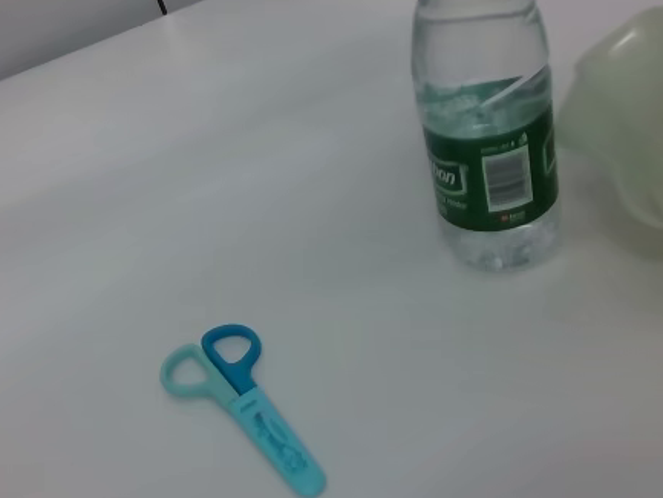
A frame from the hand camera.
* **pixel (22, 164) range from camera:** 67.5 centimeters
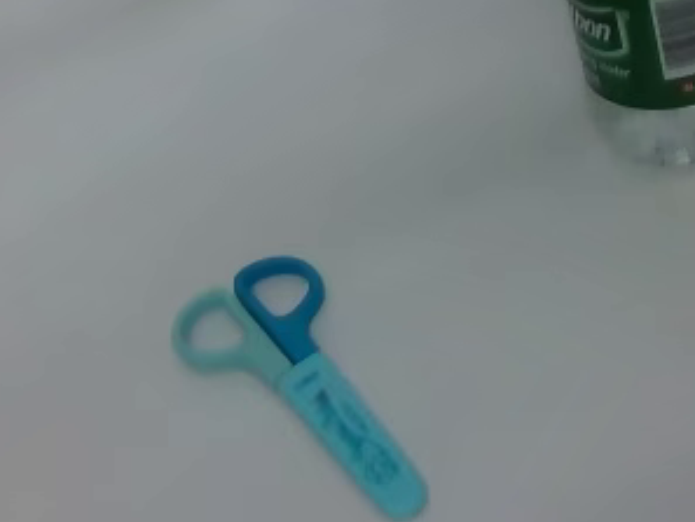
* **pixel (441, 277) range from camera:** 45.7 centimeters
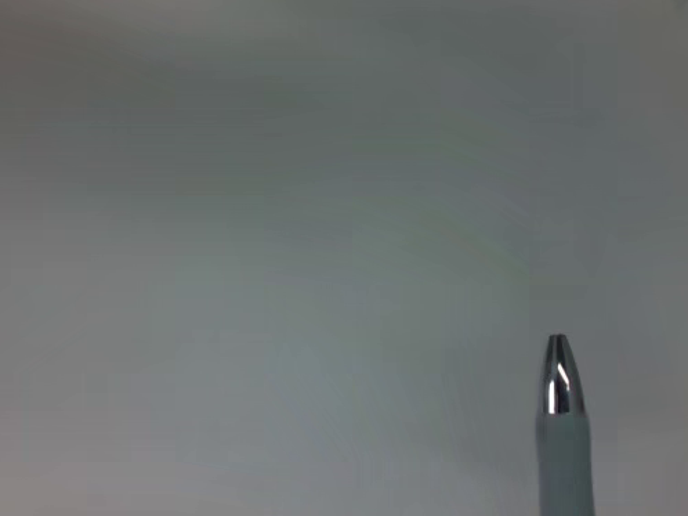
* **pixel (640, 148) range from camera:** 34.8 centimeters
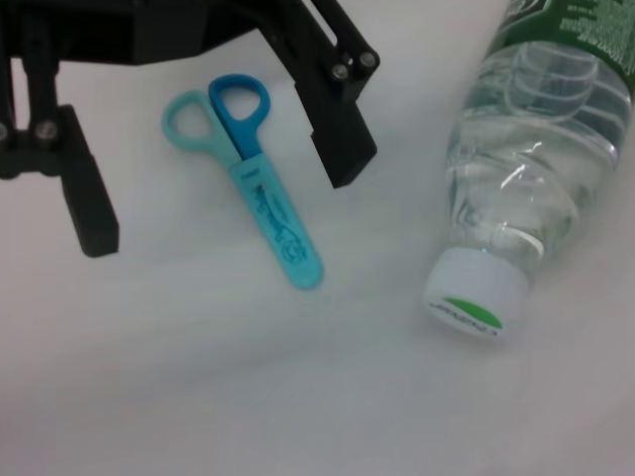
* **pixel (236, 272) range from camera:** 25.7 centimeters
